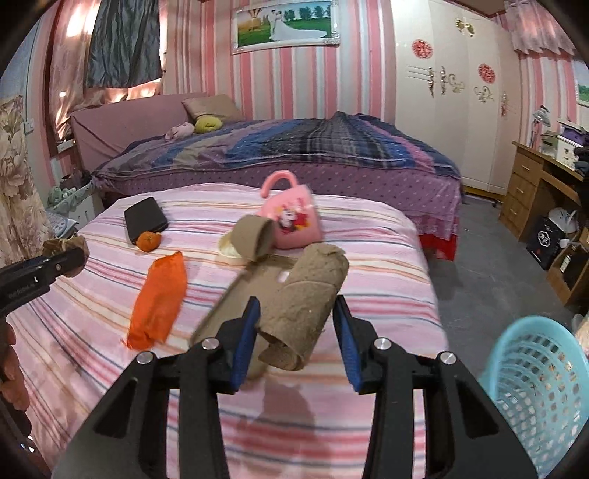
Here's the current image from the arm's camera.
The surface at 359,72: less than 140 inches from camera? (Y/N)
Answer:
Y.
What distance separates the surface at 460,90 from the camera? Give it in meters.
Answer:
Close to 1.362 meters.
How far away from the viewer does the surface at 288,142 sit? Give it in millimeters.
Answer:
Depth: 894 millimeters.
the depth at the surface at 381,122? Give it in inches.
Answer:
77.3 inches from the camera.
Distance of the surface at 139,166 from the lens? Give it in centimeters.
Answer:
The depth is 99.5 centimeters.
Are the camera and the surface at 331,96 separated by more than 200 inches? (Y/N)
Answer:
N.
